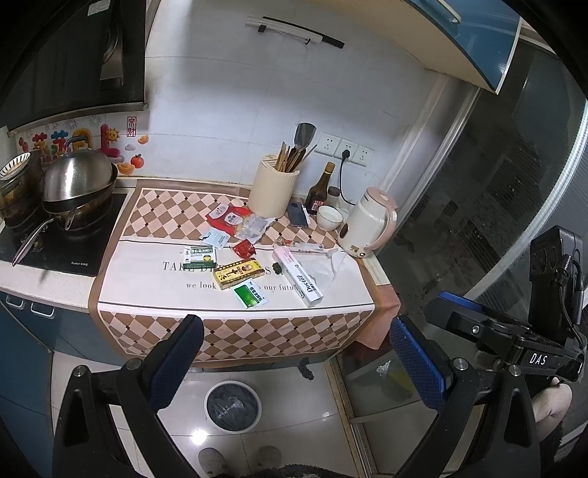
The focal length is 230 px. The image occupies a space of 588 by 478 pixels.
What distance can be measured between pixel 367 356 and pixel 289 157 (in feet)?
3.631

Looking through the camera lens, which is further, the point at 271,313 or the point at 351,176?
the point at 351,176

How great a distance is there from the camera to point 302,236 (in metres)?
0.863

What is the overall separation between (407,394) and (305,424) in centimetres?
60.6

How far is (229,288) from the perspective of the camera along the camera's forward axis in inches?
23.71

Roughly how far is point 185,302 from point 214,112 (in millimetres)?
647

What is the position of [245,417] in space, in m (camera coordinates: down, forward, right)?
(0.801, 0.849, -0.247)

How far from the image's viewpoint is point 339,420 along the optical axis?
108.0 cm

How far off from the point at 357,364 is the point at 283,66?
59.85 inches

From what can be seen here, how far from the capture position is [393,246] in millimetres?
993

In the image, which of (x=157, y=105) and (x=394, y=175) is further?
(x=394, y=175)

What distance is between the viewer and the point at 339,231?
92.5 cm

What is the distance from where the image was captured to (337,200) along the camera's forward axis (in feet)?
3.311

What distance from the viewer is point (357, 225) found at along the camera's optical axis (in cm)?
81.2

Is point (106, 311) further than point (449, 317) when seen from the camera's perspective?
Yes

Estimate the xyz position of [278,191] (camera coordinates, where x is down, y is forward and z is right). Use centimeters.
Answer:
(-21.3, 80.4, -6.7)

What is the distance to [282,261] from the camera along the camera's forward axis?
2.312 feet

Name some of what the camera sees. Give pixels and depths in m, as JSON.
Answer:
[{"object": "long white toothpaste box", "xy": [298, 276], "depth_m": 0.687}, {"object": "cream electric kettle", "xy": [368, 228], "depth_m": 0.786}, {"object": "crumpled white tissue", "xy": [323, 267], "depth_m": 0.785}, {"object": "round white waste bin", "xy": [233, 405], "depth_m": 0.896}, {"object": "cream ribbed utensil holder", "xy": [272, 191], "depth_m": 0.798}, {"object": "red snack bag", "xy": [229, 219], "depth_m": 0.797}]
